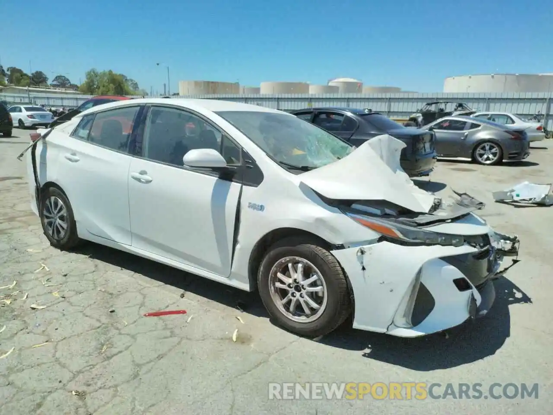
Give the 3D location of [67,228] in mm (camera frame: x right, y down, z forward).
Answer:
(-2254, 230, 4492)

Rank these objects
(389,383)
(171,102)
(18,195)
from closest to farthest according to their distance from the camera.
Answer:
(389,383) < (171,102) < (18,195)

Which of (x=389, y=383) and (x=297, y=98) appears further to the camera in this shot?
(x=297, y=98)

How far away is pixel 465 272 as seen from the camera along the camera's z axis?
2840mm

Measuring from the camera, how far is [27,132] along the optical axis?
890 inches

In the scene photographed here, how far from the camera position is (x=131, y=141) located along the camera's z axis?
3.90m

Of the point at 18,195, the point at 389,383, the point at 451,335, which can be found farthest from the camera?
the point at 18,195

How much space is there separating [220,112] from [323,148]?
1012mm

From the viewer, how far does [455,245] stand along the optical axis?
2.78 metres

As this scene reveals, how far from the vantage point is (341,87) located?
60625mm

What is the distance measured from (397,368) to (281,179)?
151 centimetres

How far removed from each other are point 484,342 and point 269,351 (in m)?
1.58

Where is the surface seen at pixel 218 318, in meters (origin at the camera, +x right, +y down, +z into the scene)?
(-0.47, 0.90, 3.38)

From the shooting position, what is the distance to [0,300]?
3562mm

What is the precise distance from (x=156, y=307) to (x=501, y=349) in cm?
270

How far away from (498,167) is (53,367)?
39.4ft

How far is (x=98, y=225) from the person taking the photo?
163 inches

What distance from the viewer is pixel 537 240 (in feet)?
17.9

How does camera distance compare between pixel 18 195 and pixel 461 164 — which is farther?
pixel 461 164

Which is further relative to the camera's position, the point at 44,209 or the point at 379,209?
the point at 44,209

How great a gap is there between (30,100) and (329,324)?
40115 mm

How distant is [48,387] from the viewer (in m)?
2.52

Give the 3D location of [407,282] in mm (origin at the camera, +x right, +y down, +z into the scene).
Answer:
(816, 468, 2604)
